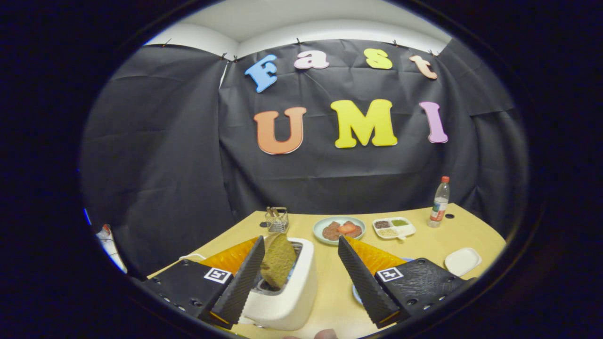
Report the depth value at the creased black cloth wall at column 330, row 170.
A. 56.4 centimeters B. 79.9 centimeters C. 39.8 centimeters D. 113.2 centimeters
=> B.
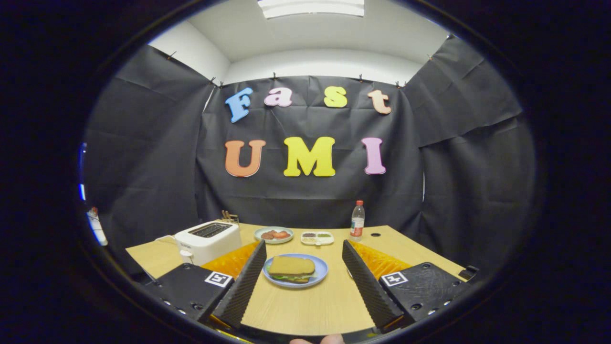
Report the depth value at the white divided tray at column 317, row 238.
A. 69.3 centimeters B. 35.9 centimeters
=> A.
